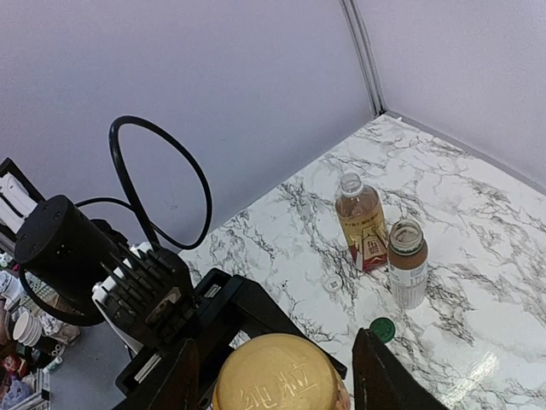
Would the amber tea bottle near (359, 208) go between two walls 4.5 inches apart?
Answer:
Yep
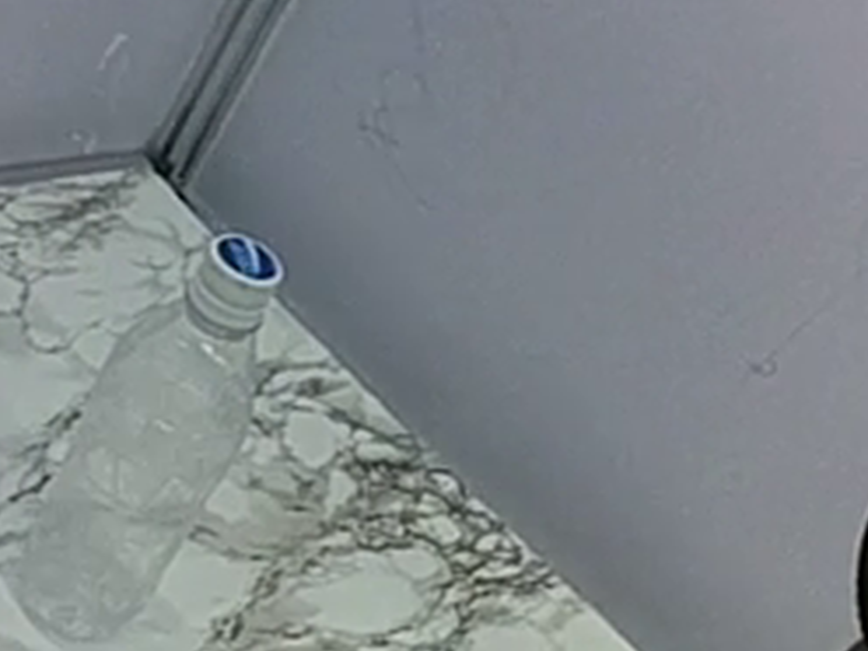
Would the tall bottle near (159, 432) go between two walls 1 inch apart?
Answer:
Nope
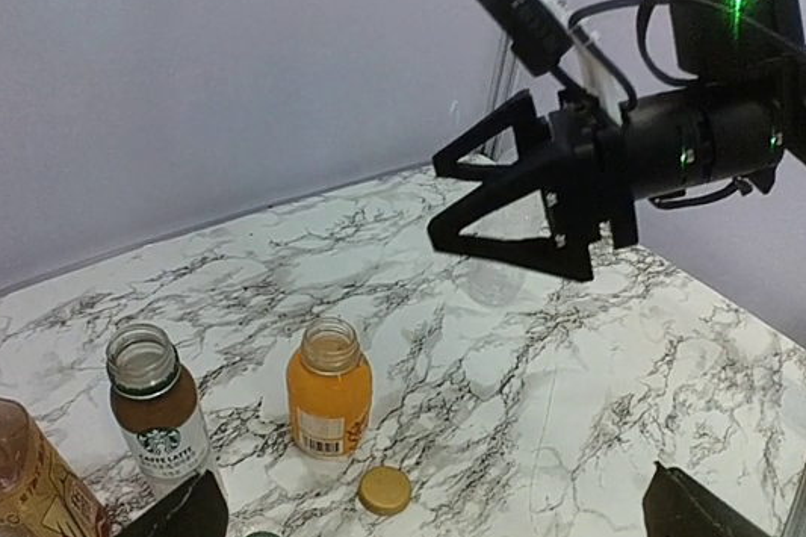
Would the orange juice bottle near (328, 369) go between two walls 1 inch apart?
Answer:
Nope
